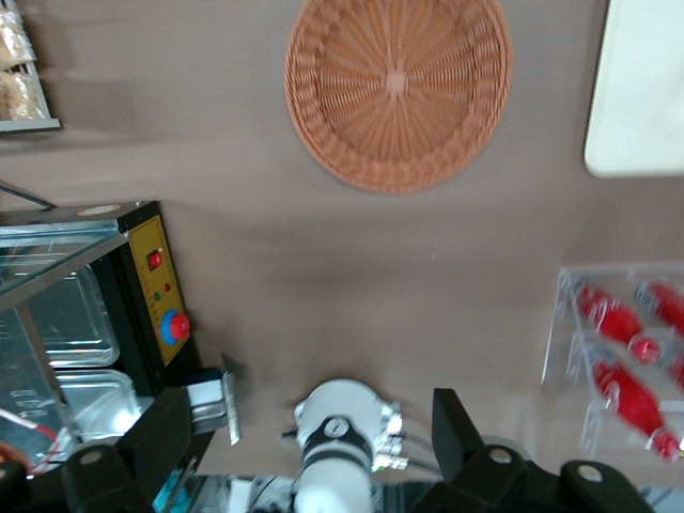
basket visible ... Yes
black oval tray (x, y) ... Black oval tray not visible
the tray located at column 641, row 97 z-depth ... 22 inches
